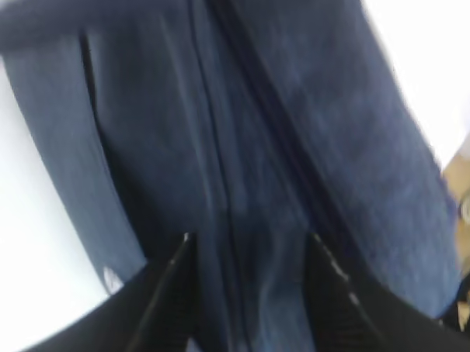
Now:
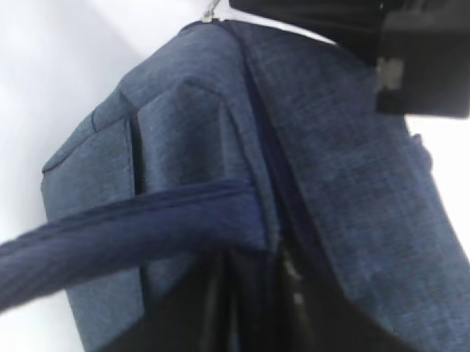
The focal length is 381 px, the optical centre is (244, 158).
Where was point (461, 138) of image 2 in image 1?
[444, 40]
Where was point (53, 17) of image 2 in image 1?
out of view
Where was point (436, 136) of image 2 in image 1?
[419, 38]
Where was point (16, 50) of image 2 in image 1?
out of view
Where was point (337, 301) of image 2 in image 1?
on the gripper
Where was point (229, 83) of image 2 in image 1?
out of view
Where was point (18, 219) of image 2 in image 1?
[5, 123]
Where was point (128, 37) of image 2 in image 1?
out of view
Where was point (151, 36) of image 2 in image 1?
out of view
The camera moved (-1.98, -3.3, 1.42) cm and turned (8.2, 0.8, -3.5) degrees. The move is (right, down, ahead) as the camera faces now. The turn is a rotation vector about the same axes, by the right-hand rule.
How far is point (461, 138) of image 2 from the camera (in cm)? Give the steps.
Same point in image 1: (444, 40)
Lens distortion: small
Corrected for the turn = (444, 40) rotated by (-8.2, -0.8, 3.5) degrees = (436, 110)
Shift in y = 110 - 138 = -28 px
Pixels from centre = 110 - 158 = -48 px
Depth = (focal length * move down - pixels from centre * move ahead) / shift = (381 * (-3.3) - (-48) * 1.42) / (-28) = (-1257.3 - (-68.16)) / (-28) = -1189.14 / (-28) = 42.5 cm
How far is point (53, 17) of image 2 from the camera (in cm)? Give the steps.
Same point in image 1: out of view, so can't triangulate
Estimated depth: about 25.7 cm
